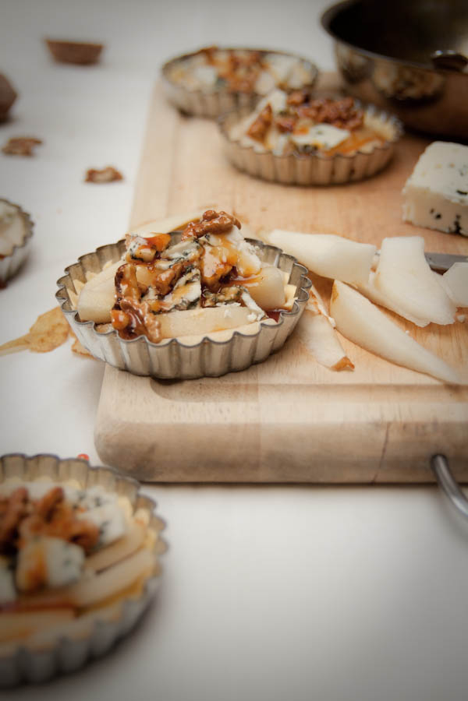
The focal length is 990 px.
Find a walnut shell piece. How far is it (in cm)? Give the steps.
Position in the image: (74, 51)
Edges: (48, 48), (100, 54)
Span in pixels = √((100 − 48)² + (54 − 48)²) = 52 px
Physical span ≈ 4.2 cm
Distance from the camera = focal length × physical span ÷ span in pixels = 990 × 4.2 ÷ 52 = 80.0 cm
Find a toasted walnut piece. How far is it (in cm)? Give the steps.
Position in the image: (57, 522)
Edges: (27, 515), (98, 533)
Span in pixels = √((98 − 27)² + (533 − 515)²) = 73 px
Physical span ≈ 2.4 cm
Distance from the camera = focal length × physical span ÷ span in pixels = 990 × 2.4 ÷ 73 = 32.5 cm
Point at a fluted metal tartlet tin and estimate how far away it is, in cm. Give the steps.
Position in the image: (175, 349)
Edges: (69, 323), (294, 325)
Span in pixels = √((294 − 69)² + (325 − 323)²) = 225 px
Physical span ≈ 8.8 cm
Distance from the camera = focal length × physical span ÷ span in pixels = 990 × 8.8 ÷ 225 = 38.7 cm
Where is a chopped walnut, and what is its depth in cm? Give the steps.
Position in the image: (332, 112)
Edges: (296, 107), (363, 116)
Span in pixels = √((363 − 296)² + (116 − 107)²) = 68 px
Physical span ≈ 4.0 cm
Distance from the camera = focal length × physical span ÷ span in pixels = 990 × 4.0 ÷ 68 = 58.2 cm
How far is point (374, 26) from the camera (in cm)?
65.7
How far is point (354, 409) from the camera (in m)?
0.385
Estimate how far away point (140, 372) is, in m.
0.393
